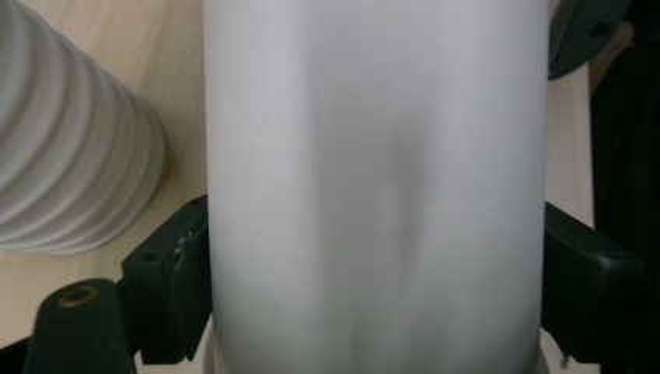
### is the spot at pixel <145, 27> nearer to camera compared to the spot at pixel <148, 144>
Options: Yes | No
No

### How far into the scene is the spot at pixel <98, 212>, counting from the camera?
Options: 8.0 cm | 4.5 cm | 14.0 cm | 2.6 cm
14.0 cm

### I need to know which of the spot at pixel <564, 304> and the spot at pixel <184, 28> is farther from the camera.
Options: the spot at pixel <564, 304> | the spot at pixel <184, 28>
the spot at pixel <184, 28>

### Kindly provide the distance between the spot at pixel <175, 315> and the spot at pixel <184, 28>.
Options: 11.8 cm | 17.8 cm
17.8 cm

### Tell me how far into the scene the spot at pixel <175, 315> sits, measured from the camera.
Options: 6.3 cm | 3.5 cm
6.3 cm

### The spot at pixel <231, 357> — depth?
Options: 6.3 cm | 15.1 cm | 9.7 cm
6.3 cm

